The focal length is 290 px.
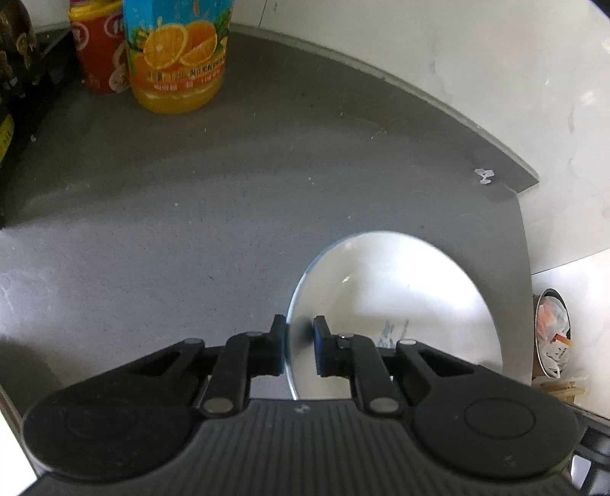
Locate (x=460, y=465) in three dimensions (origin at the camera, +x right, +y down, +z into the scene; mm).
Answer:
(30, 40, 36)

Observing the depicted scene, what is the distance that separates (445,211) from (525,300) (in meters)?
0.181

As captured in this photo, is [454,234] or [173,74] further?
[454,234]

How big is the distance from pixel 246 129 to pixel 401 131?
0.167 m

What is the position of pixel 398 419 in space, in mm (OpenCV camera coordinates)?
(23, 38, 54)

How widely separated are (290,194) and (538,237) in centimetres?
61.8

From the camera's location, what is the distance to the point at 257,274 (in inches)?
7.37

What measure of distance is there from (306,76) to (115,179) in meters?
0.190

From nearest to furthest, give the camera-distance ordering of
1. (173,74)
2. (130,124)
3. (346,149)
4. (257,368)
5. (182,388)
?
(182,388) < (257,368) < (173,74) < (130,124) < (346,149)

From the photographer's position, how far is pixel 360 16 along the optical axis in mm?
175

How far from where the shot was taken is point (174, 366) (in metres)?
0.073

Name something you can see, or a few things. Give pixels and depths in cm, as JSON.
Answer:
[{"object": "juice bottle", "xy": [177, 53], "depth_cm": 13.9}, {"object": "gray counter", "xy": [191, 210], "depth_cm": 18.5}]

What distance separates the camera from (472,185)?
11.62 inches

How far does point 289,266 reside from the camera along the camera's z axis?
0.196 m

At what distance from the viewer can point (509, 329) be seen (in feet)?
0.840

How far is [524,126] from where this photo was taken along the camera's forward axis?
237 mm

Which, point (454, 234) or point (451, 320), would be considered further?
point (454, 234)

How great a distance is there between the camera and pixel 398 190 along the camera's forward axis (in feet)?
0.814
